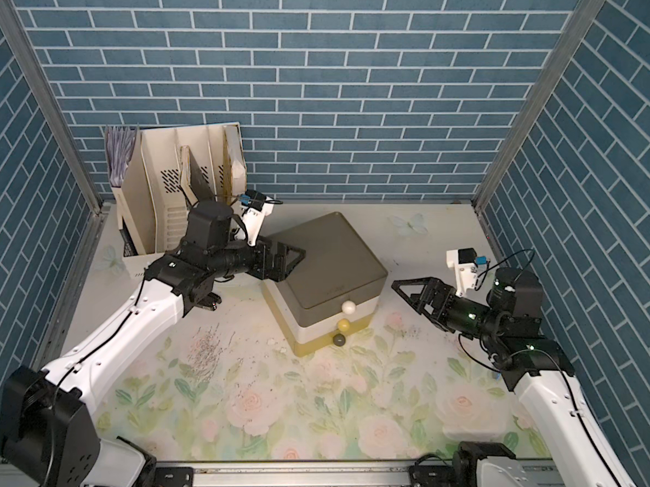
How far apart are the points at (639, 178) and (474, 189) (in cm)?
52.2
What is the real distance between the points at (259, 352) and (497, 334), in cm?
50.6
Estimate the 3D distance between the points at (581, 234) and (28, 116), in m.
1.265
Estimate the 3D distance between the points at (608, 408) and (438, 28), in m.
0.861
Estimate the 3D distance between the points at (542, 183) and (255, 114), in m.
0.736
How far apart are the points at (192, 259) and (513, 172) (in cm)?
96.0
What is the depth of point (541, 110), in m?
0.999
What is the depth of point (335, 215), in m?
0.911
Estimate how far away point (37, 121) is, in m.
0.978
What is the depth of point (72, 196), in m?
1.144
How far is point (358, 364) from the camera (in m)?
0.912
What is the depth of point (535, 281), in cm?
59.2
